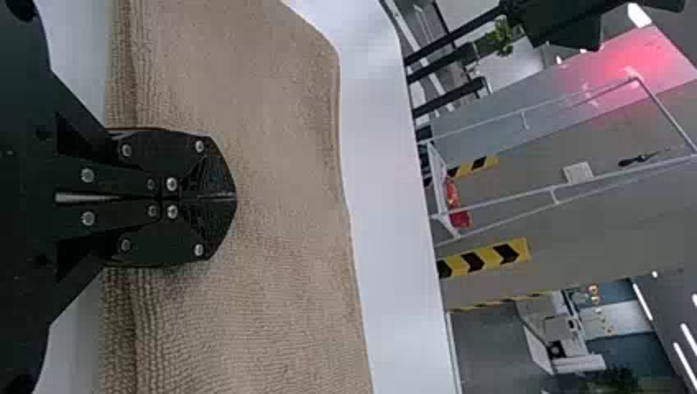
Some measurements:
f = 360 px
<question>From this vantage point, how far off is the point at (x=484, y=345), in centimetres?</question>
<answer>359.6 centimetres.</answer>
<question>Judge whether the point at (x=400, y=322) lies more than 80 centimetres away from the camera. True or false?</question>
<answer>False.</answer>
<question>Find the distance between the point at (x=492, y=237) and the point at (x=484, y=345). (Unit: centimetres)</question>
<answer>209.1 centimetres.</answer>
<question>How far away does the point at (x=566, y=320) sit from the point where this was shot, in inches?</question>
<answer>284.8 inches.</answer>
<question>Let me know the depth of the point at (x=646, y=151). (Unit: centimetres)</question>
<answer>180.0 centimetres.</answer>
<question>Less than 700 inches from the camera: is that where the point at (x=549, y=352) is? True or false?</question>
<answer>True.</answer>
